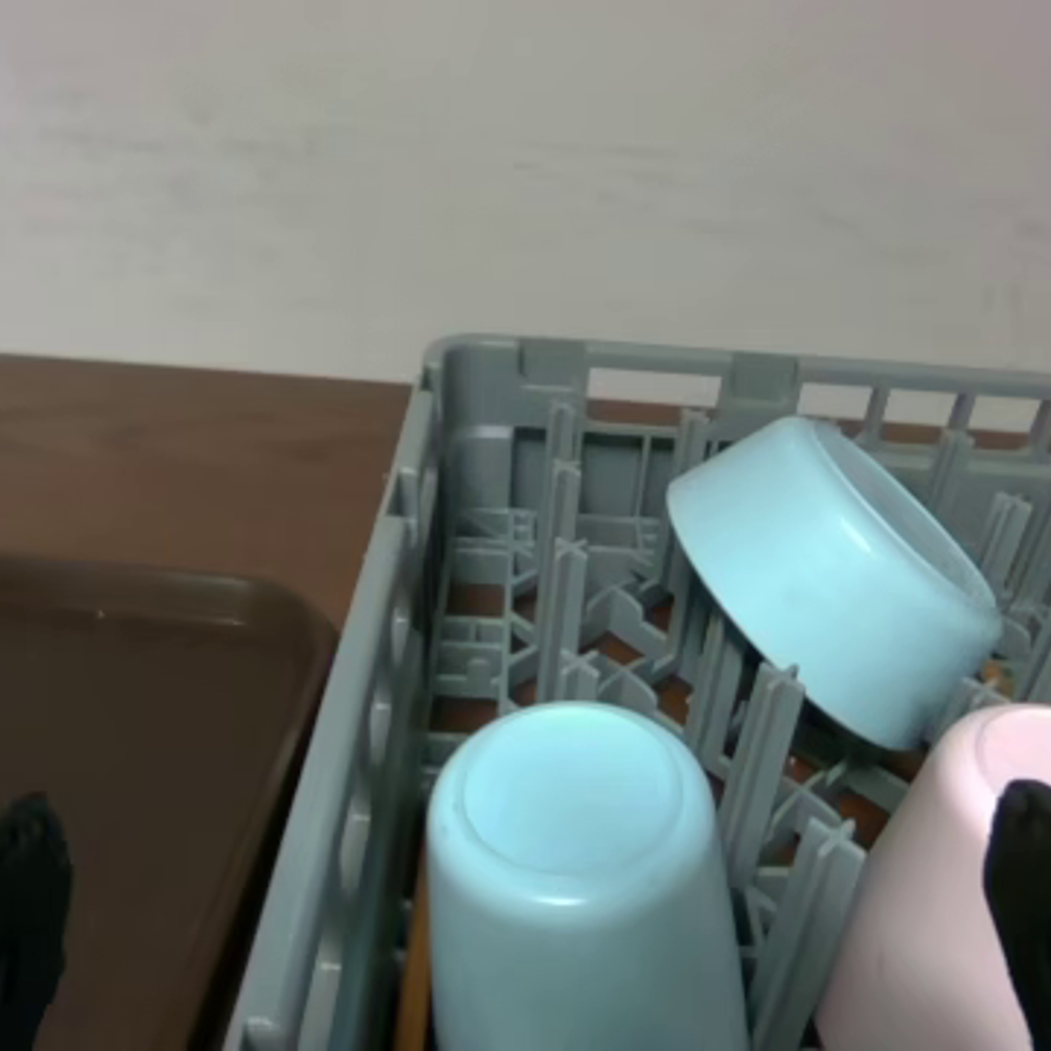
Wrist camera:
Width-wise, the white bowl @ (842, 579) comes in at 4.0 inches.
